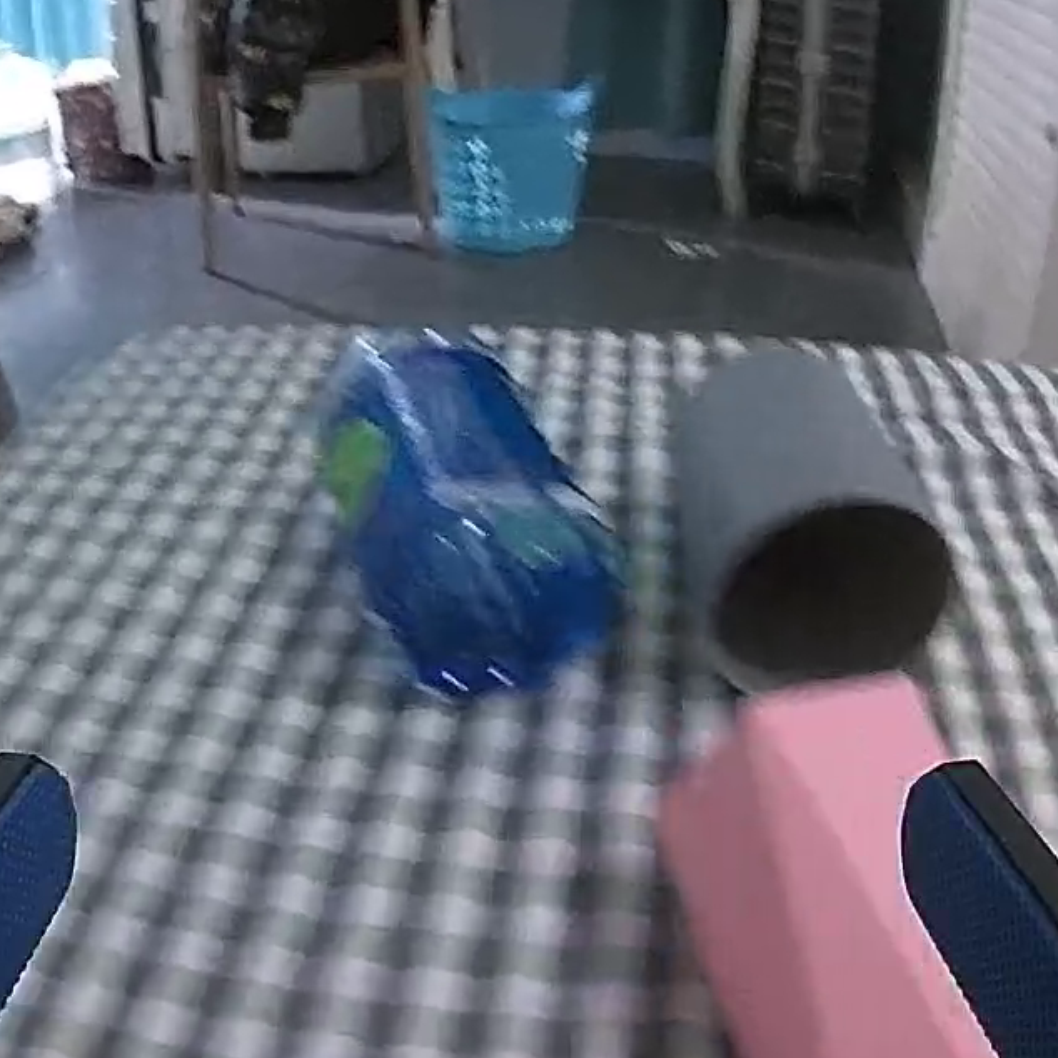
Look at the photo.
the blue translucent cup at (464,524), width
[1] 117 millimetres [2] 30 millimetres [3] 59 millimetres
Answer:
3
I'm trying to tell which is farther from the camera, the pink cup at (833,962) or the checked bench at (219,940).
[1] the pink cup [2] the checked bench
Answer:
2
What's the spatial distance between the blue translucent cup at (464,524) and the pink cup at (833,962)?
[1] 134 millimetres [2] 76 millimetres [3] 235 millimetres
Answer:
1
